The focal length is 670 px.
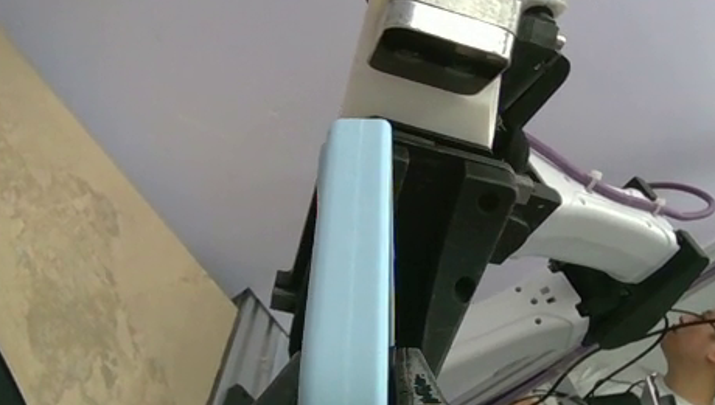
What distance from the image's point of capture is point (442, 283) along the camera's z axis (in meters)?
0.238

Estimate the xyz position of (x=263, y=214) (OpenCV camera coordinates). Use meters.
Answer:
(-0.111, 0.016, 0.811)

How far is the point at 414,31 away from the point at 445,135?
0.056 meters

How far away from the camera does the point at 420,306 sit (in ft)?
0.794

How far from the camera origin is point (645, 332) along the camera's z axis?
1.775 feet

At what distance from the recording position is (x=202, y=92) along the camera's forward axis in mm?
764

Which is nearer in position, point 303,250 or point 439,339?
point 439,339

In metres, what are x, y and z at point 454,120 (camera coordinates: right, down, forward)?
(0.037, -0.031, 0.254)

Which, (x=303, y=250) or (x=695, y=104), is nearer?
(x=303, y=250)

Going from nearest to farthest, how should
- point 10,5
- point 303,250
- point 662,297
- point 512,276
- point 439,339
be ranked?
point 439,339
point 303,250
point 662,297
point 10,5
point 512,276

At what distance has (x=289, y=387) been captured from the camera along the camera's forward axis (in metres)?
0.113

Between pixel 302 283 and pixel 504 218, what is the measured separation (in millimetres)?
89

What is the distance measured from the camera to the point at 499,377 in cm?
54.4

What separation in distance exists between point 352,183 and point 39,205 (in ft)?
1.775

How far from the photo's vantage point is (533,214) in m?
0.381

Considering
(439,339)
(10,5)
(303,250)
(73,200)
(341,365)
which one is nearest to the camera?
(341,365)

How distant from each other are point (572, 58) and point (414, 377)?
0.706 meters

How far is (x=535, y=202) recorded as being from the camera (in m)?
0.374

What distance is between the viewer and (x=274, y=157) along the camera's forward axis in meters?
0.788

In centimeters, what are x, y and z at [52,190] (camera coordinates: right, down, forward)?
(-27.3, -1.0, 61.7)

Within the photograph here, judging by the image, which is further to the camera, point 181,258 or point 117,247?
point 181,258

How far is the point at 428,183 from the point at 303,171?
0.555 meters

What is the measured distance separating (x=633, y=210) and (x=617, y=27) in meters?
0.335
